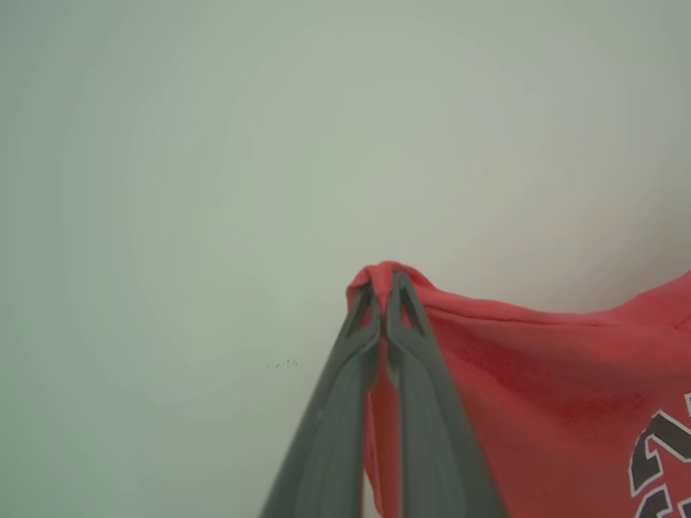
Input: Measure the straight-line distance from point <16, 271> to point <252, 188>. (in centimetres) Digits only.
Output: 14.0
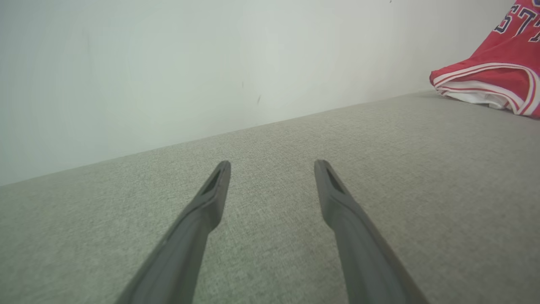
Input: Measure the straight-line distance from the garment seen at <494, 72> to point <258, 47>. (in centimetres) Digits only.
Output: 41.4
